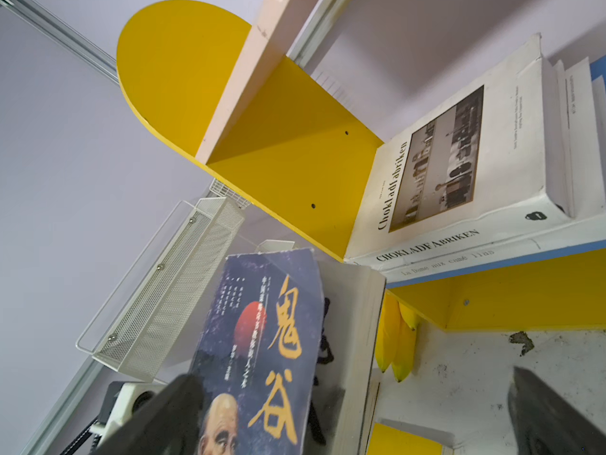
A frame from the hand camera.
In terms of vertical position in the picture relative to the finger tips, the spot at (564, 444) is further down.
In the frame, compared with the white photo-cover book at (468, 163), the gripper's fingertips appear lower.
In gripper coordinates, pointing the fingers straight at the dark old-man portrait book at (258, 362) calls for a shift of 61 millimeters left and 92 millimeters down.
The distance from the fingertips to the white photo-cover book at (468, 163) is 248 millimeters.
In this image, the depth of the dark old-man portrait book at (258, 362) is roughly 211 millimeters.
